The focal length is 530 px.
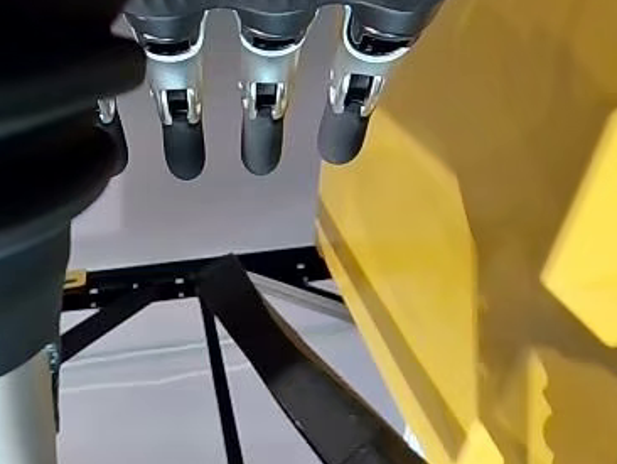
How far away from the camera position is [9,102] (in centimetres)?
4.7

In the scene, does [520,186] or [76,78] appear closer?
[76,78]

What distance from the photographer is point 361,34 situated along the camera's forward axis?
125mm

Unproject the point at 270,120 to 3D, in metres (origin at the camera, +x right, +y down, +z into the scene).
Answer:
(-0.013, -0.037, 0.178)

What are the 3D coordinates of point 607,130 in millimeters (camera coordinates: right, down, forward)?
(68, -23, 134)

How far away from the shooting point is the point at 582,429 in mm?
148

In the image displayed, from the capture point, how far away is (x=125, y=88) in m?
0.060

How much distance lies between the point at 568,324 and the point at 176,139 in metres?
0.128

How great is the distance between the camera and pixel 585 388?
14.5 centimetres

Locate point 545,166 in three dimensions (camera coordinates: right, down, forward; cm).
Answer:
(6.1, -1.7, 15.0)

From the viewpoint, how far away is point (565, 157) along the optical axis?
0.144 meters

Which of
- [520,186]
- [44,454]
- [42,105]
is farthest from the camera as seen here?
[520,186]

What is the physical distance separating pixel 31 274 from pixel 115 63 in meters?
0.028

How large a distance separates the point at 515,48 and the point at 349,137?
0.050 m

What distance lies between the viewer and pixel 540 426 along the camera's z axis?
16.2 cm

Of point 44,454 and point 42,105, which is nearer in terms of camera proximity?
point 42,105

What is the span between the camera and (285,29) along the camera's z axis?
0.132m

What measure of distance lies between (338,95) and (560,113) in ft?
0.186

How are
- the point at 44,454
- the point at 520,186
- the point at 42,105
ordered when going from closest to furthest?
the point at 42,105 → the point at 44,454 → the point at 520,186

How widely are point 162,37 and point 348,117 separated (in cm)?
5.9

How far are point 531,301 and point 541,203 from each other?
28 mm

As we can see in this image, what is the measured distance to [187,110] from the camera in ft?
0.544
